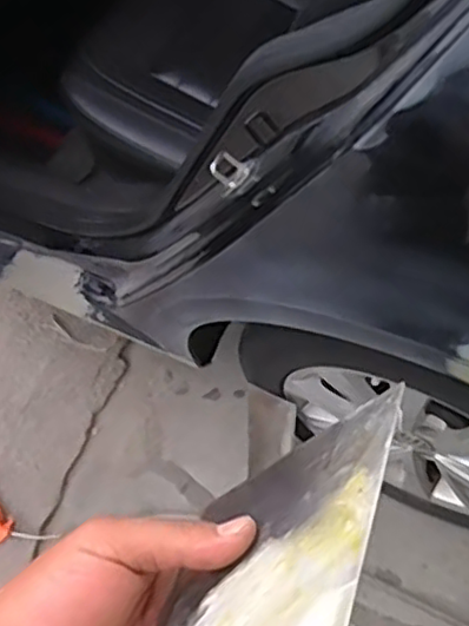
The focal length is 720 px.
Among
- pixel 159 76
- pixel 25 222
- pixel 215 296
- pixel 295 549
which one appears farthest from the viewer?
pixel 25 222

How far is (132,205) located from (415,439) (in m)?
0.592

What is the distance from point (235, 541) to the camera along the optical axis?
308 mm

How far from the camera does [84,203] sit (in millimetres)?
1331

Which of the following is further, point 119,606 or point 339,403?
point 339,403

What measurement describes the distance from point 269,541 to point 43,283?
1.155 metres

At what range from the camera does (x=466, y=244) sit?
1.941 feet

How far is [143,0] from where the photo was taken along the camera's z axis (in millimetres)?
1245

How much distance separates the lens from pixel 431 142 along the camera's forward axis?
550 millimetres

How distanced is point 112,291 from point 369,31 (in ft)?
2.489

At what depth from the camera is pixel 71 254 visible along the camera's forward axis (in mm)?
1309

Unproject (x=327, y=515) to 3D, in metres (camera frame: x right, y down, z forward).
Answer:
(0.038, 0.082, 0.292)

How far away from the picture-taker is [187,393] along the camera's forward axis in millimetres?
1546

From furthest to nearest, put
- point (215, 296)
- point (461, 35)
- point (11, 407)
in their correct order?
point (11, 407) > point (215, 296) > point (461, 35)

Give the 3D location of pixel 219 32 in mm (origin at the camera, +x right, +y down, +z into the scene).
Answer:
(-23, -507, 1305)

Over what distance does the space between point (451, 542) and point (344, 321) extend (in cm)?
73.4

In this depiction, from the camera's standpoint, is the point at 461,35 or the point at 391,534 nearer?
the point at 461,35

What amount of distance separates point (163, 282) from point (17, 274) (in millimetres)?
543

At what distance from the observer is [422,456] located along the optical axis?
1.139m

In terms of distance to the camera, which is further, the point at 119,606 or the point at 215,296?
the point at 215,296

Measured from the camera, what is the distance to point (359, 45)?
60.9 cm

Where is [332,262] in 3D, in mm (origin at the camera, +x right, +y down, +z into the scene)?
(95, -49, 679)

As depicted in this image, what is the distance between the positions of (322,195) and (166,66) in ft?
2.395
